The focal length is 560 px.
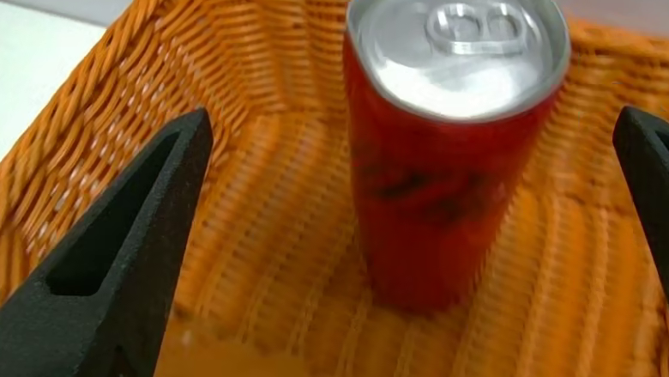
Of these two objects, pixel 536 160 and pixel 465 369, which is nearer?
pixel 465 369

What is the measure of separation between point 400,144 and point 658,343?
0.173 metres

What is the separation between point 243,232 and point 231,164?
0.134 feet

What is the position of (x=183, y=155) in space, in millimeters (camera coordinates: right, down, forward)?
(-28, -6, 105)

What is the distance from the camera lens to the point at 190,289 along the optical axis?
10.60 inches

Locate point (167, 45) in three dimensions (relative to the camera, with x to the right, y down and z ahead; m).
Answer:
(-0.080, -0.069, 0.269)

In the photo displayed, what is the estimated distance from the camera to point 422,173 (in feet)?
0.497

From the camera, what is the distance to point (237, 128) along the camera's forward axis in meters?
0.309

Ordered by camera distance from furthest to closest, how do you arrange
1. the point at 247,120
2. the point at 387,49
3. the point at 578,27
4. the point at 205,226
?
the point at 247,120, the point at 205,226, the point at 578,27, the point at 387,49

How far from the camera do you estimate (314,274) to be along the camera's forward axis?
0.885 ft

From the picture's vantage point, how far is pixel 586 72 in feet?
0.776

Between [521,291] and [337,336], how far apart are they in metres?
0.087

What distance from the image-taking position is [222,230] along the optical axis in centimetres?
28.5

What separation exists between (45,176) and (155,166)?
148mm

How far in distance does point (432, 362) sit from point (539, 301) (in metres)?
0.057

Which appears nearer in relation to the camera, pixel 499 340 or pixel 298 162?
pixel 499 340

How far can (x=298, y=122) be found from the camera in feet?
1.022

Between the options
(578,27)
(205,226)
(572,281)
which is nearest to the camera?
(578,27)

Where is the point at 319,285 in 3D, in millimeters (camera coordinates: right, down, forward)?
(-7, 45, 267)

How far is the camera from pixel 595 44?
0.744 feet

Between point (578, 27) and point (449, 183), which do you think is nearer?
point (449, 183)

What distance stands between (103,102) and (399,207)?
0.484ft

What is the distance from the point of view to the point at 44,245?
22.6 centimetres
